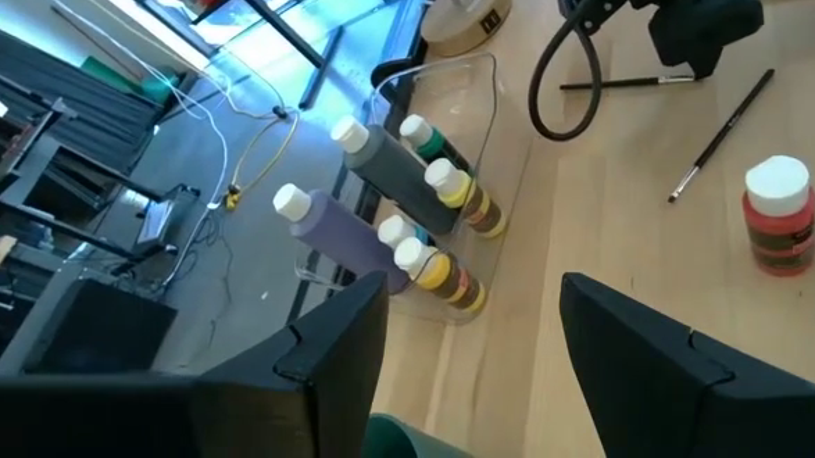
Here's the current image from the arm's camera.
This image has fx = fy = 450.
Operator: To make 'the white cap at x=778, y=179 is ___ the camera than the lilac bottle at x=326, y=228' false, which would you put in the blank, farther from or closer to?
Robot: Farther from.
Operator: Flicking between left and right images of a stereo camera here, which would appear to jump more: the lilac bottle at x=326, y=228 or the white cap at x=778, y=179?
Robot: The white cap.
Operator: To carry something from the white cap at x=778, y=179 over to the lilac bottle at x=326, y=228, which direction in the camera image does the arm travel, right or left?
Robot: Left.
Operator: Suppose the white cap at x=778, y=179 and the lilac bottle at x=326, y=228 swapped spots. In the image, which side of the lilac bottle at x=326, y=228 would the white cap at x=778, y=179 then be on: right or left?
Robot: Left.
